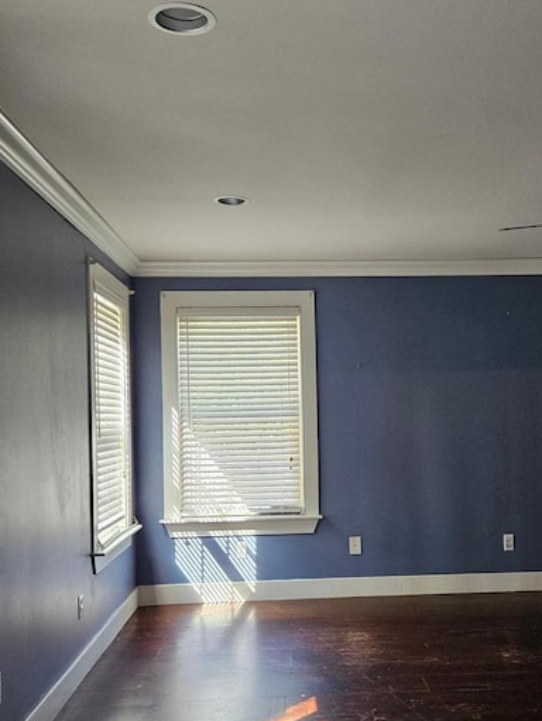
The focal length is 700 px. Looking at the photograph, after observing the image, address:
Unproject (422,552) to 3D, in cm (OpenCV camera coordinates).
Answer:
(114, 144, 509)

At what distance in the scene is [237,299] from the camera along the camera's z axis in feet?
17.1

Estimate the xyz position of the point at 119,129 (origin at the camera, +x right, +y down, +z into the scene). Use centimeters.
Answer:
(-57, -87, 279)

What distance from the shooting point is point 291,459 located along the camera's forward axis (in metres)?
5.16

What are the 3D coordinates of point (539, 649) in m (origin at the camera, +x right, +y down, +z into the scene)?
(1.51, 1.63, 3.73)

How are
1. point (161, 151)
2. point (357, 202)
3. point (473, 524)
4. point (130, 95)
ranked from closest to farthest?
point (130, 95) < point (161, 151) < point (357, 202) < point (473, 524)

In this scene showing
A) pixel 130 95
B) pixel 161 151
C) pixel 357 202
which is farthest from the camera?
pixel 357 202

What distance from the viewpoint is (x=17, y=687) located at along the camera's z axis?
2.74 meters

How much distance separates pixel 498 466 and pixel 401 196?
2.43m

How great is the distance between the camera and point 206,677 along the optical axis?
3.55m

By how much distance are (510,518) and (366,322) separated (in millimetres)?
1832

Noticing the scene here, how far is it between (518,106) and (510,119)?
11cm

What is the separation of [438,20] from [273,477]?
12.0 feet

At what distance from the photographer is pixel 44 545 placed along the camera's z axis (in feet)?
10.3

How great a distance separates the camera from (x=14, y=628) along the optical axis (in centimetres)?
274

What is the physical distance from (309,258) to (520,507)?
7.95 feet

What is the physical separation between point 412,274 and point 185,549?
2646mm

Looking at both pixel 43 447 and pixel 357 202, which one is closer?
pixel 43 447

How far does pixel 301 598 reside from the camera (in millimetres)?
5048

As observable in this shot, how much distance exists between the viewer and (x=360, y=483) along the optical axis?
513 centimetres

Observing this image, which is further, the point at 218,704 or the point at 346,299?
the point at 346,299

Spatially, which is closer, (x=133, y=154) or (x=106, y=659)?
(x=133, y=154)

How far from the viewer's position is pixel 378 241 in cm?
464
